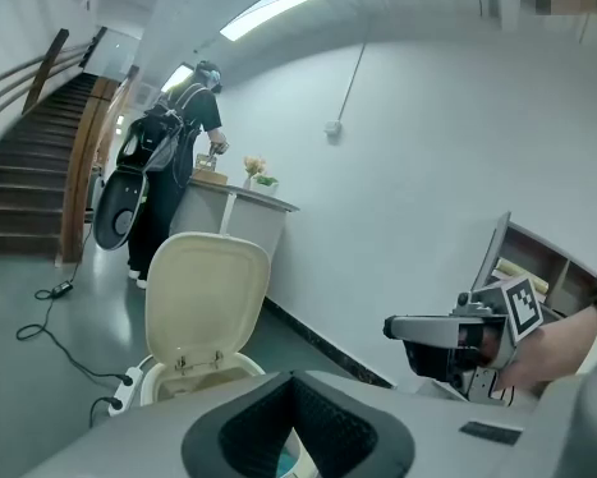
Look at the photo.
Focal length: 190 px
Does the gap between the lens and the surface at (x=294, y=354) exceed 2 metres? no
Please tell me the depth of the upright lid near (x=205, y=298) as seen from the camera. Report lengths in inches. 11.4 inches or so.
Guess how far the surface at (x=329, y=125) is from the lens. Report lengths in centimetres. 133.3 centimetres or so.
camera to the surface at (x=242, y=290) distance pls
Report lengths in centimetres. It's 33.0 centimetres away.
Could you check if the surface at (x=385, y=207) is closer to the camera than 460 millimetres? no
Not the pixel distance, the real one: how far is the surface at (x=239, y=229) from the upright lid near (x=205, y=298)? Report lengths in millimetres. Roughly 779 millimetres in a straight line.
